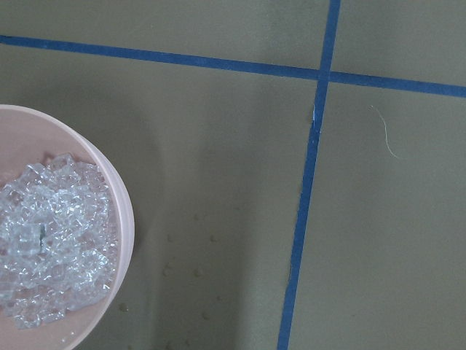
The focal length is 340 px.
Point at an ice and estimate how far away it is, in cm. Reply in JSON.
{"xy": [59, 229], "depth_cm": 29.2}
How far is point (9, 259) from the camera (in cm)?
30.1
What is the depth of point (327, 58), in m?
0.323
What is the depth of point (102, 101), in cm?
34.6
